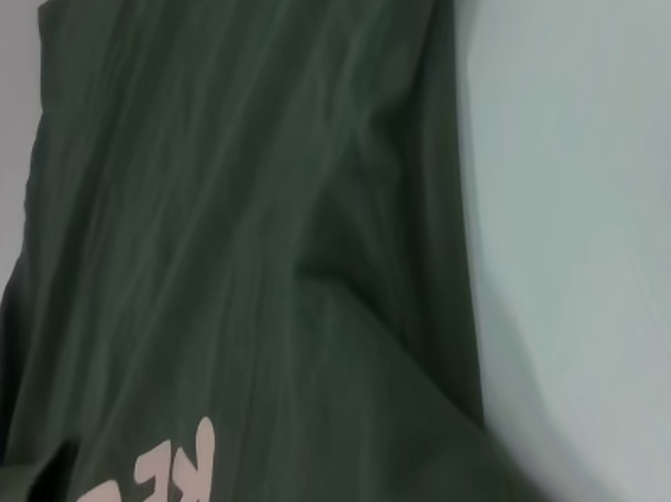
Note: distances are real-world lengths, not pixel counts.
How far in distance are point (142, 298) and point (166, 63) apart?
0.497 feet

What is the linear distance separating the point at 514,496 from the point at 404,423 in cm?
4.0

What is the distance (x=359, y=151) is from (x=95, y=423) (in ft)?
0.755

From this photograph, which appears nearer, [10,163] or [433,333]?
[433,333]

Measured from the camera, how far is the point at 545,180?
272mm

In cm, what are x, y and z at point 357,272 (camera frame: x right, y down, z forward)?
(0.7, 0.7, 31.7)

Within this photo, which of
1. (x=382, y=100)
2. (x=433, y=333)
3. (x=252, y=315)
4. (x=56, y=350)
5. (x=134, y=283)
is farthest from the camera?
(x=56, y=350)

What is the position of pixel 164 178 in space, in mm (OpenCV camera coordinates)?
(-83, -36, 512)

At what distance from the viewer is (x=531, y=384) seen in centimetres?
25.9

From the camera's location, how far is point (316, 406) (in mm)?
310

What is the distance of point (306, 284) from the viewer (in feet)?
1.091

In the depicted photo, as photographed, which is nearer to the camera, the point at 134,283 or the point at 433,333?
the point at 433,333

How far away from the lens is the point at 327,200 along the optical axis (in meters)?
0.337

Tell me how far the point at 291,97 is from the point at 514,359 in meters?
0.176

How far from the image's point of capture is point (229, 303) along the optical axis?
40.4 cm

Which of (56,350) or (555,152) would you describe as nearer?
(555,152)

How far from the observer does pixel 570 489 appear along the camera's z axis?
0.788 ft

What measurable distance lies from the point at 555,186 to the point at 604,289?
36mm

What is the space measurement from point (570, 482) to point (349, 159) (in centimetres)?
13.4

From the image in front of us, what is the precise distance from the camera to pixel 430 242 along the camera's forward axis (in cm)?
29.4

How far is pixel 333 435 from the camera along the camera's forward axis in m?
0.299

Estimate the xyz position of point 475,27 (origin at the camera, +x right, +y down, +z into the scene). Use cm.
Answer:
(4.4, -7.0, 31.6)

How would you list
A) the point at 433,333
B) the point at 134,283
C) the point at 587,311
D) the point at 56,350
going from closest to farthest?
1. the point at 587,311
2. the point at 433,333
3. the point at 134,283
4. the point at 56,350
